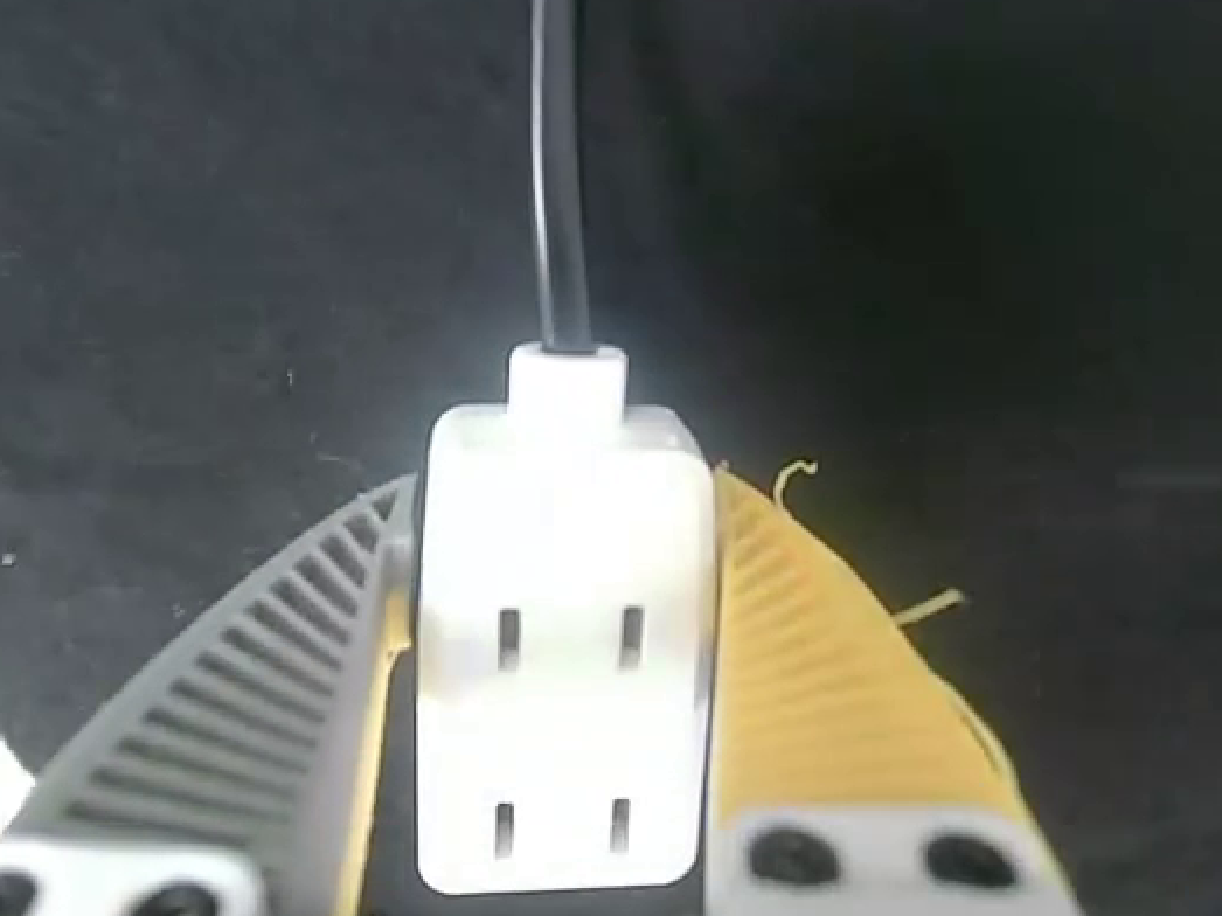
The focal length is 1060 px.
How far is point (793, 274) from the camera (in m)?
0.12
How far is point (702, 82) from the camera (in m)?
0.10
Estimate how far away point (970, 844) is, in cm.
7.7
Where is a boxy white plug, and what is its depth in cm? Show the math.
Location: (568, 552)
Edges: (565, 356), (565, 886)
Span in pixels = 886 - 356 = 530 px
Physical span ≈ 6.1 cm
Distance = focal length · physical span / span in pixels = 1060 · 6.1 / 530 = 12.2 cm
